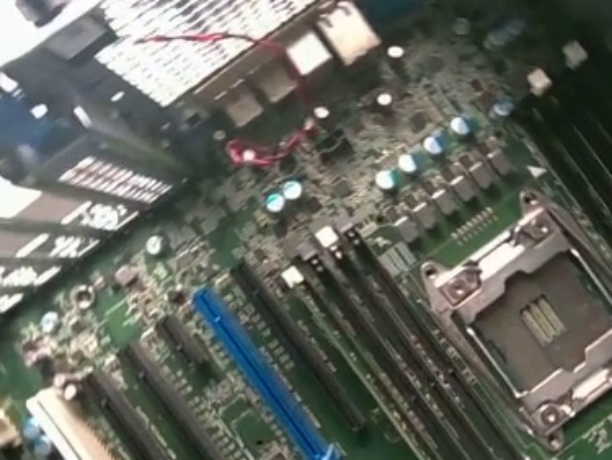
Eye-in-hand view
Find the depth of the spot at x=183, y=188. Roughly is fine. Approx. 30 centimetres.
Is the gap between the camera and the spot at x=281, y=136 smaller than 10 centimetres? No.
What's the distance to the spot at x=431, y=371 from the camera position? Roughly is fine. Approx. 28 centimetres.
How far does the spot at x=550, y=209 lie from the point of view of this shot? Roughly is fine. Approx. 28 centimetres.
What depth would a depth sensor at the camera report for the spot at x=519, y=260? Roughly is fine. Approx. 28 centimetres.
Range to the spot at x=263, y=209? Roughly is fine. Approx. 30 centimetres.
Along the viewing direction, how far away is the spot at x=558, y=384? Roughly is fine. Approx. 27 centimetres.
